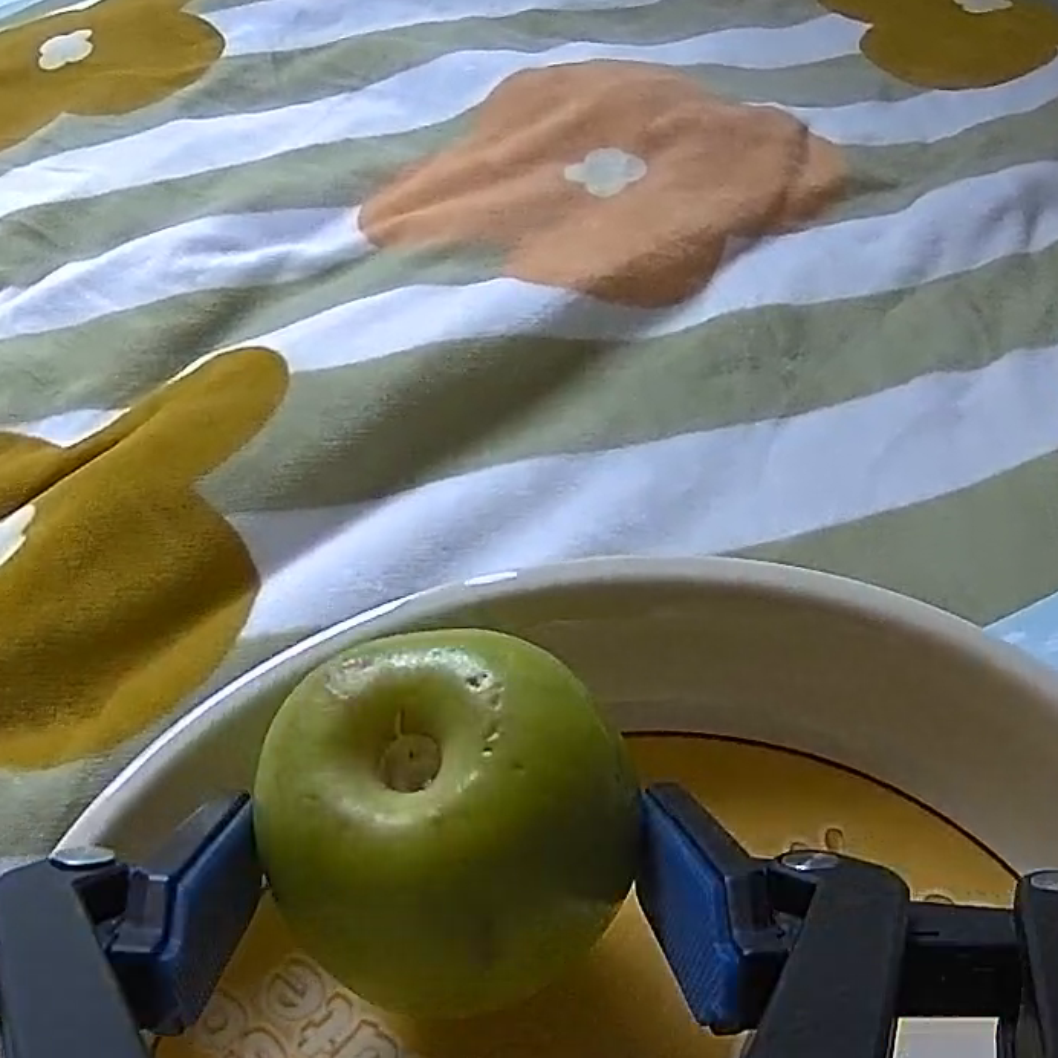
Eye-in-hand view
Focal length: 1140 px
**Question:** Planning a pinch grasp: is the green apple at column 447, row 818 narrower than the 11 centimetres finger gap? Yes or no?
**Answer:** yes

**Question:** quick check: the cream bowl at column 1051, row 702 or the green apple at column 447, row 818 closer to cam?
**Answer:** the green apple

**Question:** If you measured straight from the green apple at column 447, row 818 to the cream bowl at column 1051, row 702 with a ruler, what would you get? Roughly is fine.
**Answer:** 10 centimetres

